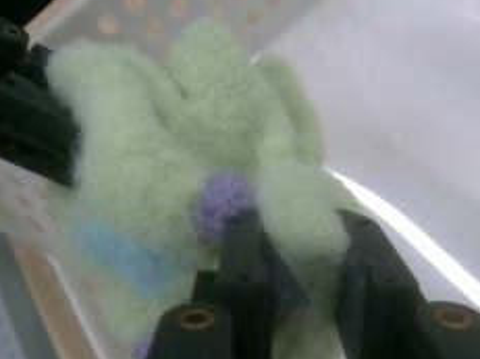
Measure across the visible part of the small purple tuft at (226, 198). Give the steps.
Actual span ≈ 1.4 cm
Edges: (198, 226), (244, 181)
Span in pixels = √((244 - 198)² + (226 - 181)²) = 64 px
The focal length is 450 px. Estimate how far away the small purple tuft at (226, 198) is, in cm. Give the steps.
Distance from the camera = focal length × actual span / span in pixels = 450 × 1.4 / 64 = 9.8 cm
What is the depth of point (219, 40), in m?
0.110
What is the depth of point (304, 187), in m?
0.102
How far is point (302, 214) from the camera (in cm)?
9.3
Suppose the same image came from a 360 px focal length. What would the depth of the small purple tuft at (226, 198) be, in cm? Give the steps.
Distance from the camera = focal length × actual span / span in pixels = 360 × 1.4 / 64 = 7.9 cm
